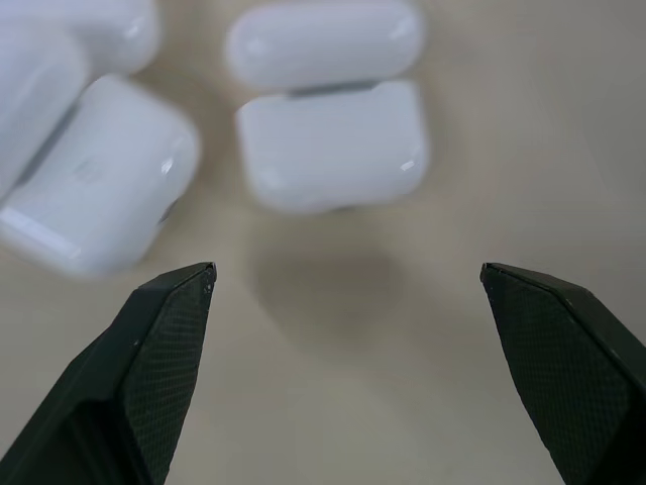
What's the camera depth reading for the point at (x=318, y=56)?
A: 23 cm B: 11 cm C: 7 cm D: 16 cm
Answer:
B
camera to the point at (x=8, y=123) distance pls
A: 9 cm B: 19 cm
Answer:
A
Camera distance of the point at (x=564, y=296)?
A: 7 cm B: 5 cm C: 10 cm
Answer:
A
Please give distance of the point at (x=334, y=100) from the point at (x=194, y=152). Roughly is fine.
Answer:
4 cm.
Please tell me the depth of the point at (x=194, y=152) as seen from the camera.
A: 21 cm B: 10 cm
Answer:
B
